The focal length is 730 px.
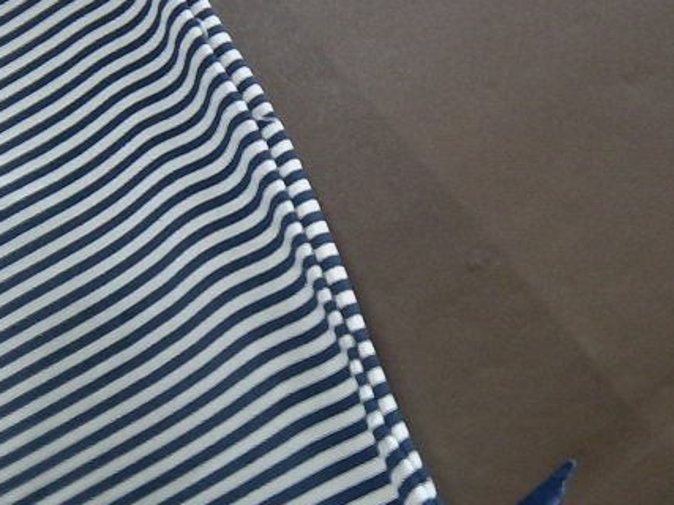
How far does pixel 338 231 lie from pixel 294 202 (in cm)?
1.6

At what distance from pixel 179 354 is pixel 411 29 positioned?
0.112 meters

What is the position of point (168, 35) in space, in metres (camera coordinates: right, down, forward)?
(-0.049, -0.063, 0.215)

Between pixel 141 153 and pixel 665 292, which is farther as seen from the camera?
pixel 141 153

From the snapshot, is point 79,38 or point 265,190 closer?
point 265,190

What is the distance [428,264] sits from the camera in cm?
19.8

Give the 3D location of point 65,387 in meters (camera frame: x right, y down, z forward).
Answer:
(-0.074, 0.037, 0.207)

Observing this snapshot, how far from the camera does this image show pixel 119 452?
199 millimetres

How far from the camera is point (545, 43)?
0.200m

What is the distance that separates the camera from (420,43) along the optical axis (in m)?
0.207

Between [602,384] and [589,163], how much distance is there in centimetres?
5.9

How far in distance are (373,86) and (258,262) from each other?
6.0 cm

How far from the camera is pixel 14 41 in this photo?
228 millimetres

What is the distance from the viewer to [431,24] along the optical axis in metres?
0.208

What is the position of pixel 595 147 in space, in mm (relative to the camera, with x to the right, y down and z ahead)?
(70, -29, 194)

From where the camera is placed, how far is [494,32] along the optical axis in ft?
0.668

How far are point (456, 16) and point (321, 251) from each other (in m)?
0.080

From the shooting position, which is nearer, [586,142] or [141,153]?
[586,142]

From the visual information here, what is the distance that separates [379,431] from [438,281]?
0.142 ft

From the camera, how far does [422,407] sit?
0.632ft

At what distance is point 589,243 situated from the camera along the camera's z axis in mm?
190
